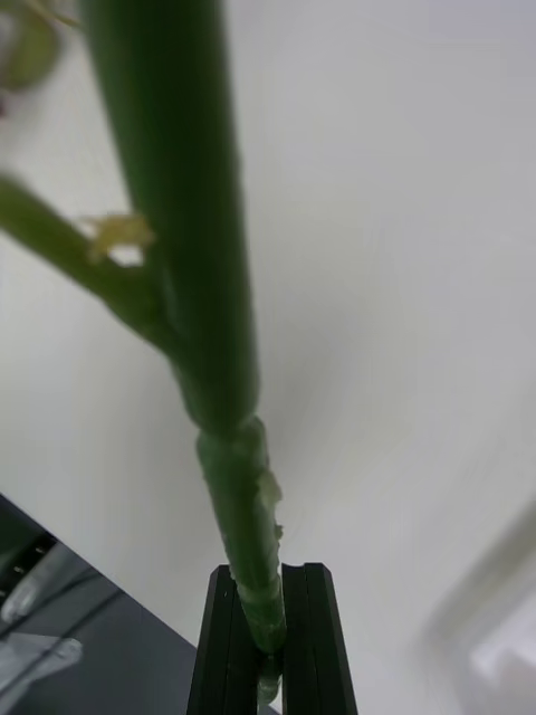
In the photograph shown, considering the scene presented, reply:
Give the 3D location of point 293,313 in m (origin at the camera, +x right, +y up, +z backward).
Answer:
(0.020, 0.030, -0.287)

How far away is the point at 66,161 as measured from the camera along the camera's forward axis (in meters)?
0.321

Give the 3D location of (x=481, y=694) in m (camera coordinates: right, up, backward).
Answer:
(0.155, -0.238, -0.308)

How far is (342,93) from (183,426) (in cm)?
24.8

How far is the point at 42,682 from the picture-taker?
1886mm

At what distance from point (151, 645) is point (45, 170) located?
5.667ft

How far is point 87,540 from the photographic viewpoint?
41.7 centimetres

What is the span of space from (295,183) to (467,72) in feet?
0.341

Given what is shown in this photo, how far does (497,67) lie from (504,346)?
0.472 ft

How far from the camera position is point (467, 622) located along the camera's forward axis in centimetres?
29.8

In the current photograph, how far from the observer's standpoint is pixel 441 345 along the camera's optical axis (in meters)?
0.259

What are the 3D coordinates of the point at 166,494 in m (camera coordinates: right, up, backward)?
(-0.080, -0.113, -0.365)

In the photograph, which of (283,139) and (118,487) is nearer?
(283,139)

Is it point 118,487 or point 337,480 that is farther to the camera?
point 118,487

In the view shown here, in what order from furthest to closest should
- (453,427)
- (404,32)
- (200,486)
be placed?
1. (200,486)
2. (453,427)
3. (404,32)

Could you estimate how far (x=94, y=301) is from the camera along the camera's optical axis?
1.123ft

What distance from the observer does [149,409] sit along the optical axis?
0.350 meters

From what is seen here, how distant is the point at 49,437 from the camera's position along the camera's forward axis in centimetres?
40.0

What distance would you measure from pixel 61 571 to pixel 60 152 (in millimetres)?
612

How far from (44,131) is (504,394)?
1.191 feet

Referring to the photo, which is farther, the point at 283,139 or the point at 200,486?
the point at 200,486

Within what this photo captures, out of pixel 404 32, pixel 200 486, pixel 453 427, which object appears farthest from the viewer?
pixel 200 486

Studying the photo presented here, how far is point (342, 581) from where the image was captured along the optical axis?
32.5 centimetres
